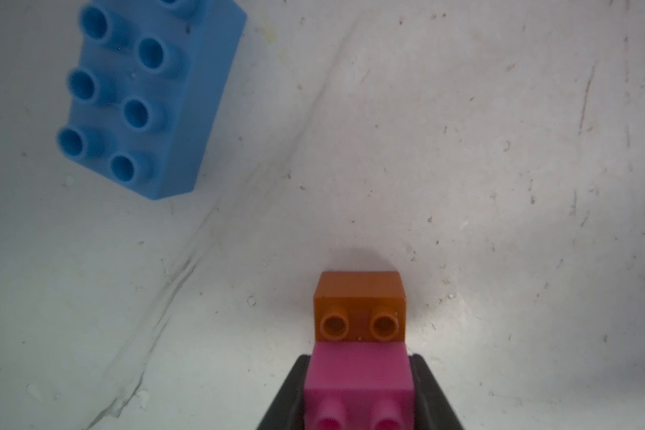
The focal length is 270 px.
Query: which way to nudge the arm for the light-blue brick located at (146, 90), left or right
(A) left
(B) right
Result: A
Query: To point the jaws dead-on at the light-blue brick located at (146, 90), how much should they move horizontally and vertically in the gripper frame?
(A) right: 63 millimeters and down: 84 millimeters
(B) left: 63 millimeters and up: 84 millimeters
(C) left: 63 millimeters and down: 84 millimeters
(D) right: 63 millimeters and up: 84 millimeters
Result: B
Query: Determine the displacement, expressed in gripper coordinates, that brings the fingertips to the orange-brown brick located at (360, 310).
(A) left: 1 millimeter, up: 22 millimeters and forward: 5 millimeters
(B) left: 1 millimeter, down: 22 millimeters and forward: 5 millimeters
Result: A
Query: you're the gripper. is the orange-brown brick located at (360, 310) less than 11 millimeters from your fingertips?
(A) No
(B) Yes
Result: A
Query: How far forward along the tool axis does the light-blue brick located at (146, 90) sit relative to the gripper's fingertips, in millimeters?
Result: 24 millimeters.
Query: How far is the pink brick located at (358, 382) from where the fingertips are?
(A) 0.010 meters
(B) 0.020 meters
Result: B
